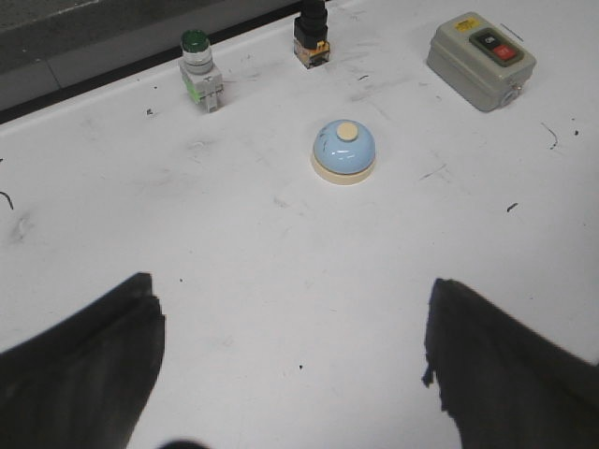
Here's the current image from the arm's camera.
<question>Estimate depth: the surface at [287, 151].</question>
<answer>18.0 inches.</answer>
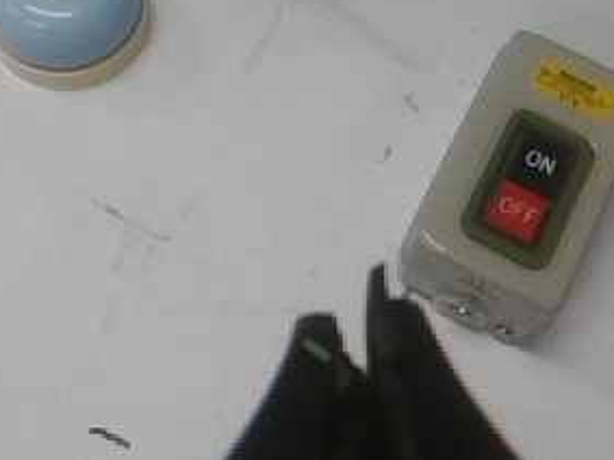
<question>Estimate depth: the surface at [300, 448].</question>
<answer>3.4 inches.</answer>
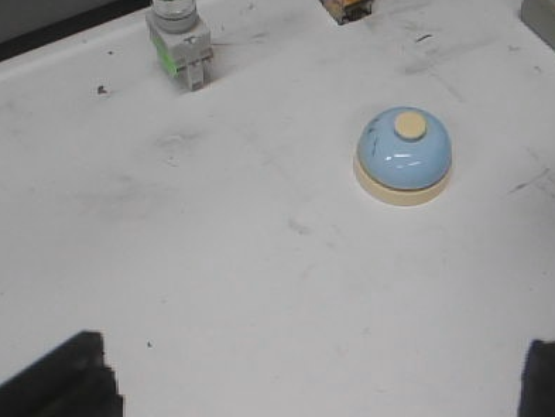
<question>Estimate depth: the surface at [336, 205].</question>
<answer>17.0 inches.</answer>
